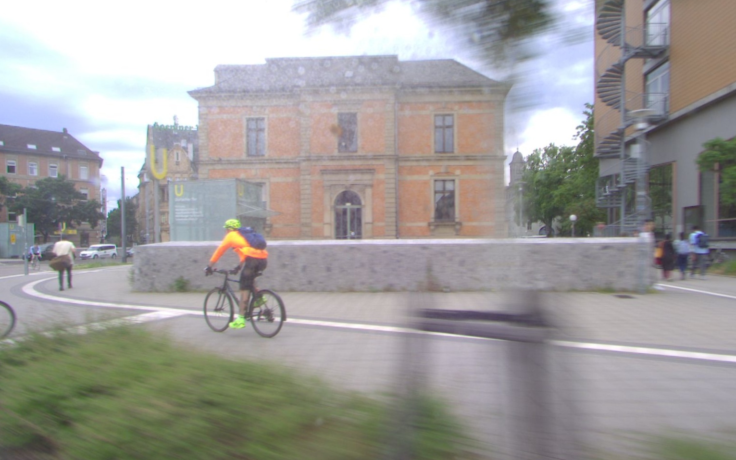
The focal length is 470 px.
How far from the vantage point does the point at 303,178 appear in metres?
30.4

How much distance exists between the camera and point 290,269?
13296 mm

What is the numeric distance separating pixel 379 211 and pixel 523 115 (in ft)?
91.8

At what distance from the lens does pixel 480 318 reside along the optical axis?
8.08m

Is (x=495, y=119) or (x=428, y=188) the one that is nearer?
(x=495, y=119)

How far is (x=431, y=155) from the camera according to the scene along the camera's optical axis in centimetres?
3046

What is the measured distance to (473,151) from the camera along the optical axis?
3025cm

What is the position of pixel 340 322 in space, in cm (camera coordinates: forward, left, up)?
(829, 48, -156)

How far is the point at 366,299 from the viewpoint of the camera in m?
11.1

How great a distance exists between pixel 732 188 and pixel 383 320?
615 inches

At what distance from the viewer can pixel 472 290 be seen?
12.1 metres

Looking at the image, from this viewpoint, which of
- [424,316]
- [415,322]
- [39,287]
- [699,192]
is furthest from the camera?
[699,192]

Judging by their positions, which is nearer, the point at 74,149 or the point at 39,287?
the point at 39,287

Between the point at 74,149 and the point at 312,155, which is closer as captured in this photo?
the point at 312,155

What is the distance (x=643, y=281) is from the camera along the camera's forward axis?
10.7 m

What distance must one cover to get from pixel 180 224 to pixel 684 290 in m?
20.3

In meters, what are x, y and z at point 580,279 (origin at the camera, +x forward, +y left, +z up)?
(11.50, -5.29, -1.17)

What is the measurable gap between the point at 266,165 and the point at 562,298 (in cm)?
2432

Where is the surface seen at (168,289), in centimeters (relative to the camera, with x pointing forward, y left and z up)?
(1411, 586, -168)

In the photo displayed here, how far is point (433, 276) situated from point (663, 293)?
18.4ft

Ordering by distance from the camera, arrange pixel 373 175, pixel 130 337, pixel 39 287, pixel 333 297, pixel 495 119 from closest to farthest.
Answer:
1. pixel 495 119
2. pixel 130 337
3. pixel 333 297
4. pixel 39 287
5. pixel 373 175

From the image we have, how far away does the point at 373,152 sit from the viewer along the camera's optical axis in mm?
30074

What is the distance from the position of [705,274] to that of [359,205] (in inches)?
961
